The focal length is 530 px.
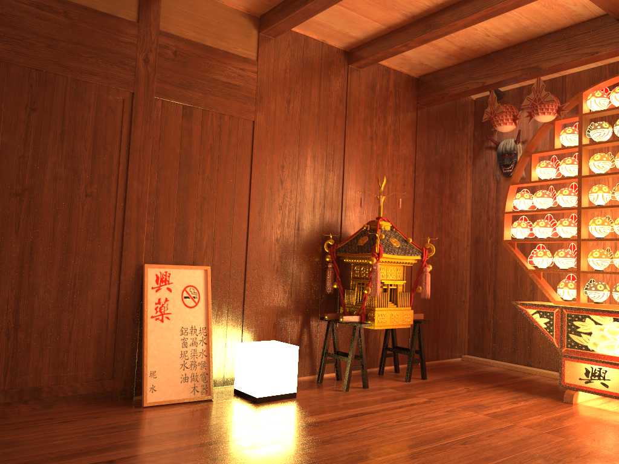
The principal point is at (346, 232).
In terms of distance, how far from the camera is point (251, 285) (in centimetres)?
361

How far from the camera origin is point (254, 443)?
2435 millimetres

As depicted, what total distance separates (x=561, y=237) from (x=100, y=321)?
353 cm

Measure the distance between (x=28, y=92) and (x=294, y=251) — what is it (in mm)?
1876

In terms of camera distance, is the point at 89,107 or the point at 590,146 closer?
the point at 89,107

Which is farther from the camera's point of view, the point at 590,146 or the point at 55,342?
the point at 590,146

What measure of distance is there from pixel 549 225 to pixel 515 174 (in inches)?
19.3

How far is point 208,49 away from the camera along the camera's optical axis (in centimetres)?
345

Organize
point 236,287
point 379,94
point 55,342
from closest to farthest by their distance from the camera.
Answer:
point 55,342 → point 236,287 → point 379,94

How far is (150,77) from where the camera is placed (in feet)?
10.5

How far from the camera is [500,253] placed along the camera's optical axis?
4899 millimetres

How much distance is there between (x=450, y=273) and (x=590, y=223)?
1.56 meters

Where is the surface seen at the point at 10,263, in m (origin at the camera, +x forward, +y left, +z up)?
(2.73, 1.72, -0.16)

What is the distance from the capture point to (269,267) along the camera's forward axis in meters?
3.71

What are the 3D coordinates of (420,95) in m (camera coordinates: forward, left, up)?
(4.70, -0.65, 1.21)

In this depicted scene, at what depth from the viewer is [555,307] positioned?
3662mm

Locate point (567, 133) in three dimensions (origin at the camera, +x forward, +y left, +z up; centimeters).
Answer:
(381, -157, 70)

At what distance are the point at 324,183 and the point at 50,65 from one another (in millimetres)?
1917

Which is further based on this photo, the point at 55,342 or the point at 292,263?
the point at 292,263

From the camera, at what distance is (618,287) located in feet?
11.4

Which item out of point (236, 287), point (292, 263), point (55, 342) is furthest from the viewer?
point (292, 263)

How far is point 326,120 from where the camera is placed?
160 inches

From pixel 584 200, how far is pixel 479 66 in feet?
4.43
